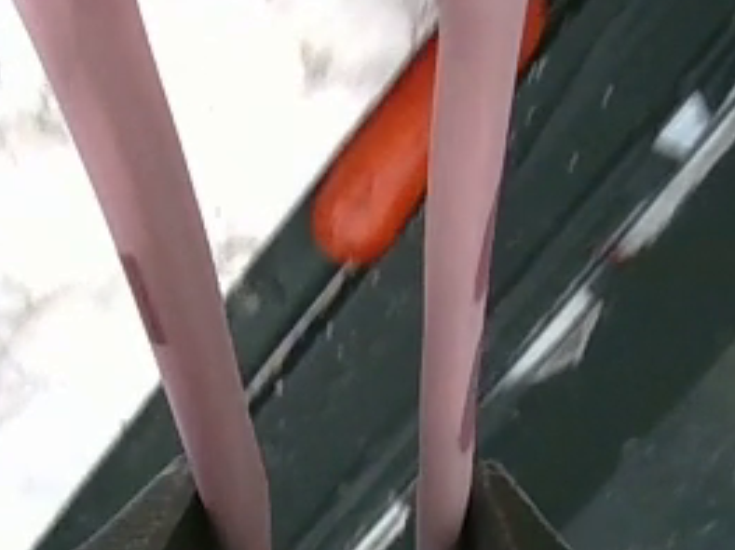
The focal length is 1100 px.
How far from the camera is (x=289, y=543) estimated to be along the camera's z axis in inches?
15.01

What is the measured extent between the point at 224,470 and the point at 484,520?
31mm

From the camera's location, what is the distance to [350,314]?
0.349 meters

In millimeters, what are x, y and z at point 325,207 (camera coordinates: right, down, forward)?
(-12, -19, 324)

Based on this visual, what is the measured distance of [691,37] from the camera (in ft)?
1.086

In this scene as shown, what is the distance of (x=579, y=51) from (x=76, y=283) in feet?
0.536

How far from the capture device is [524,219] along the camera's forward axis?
346 mm

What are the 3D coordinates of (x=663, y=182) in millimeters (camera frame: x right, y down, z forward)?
(94, -29, 348)

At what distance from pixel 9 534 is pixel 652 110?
246mm

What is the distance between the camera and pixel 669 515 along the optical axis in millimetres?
405

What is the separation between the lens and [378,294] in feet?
1.141

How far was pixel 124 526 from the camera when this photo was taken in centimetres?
11.4

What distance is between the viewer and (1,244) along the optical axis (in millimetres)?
315

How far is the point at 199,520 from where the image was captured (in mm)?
126

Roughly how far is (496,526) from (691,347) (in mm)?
279

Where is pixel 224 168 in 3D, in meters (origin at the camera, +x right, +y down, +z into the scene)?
(-0.041, -0.030, 0.319)

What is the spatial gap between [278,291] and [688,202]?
0.439 feet
